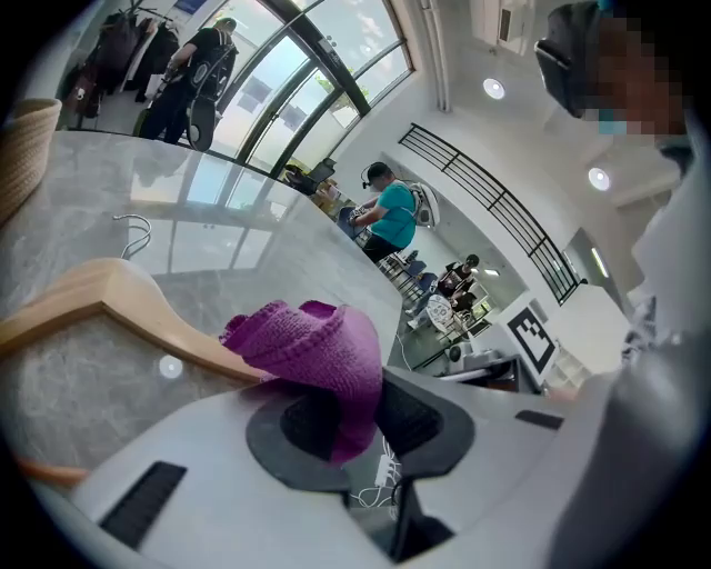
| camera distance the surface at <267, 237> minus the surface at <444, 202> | -3.62 m. |
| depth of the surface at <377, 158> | 4.16 m. |
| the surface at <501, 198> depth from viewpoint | 3.15 m. |
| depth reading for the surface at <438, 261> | 5.36 m. |
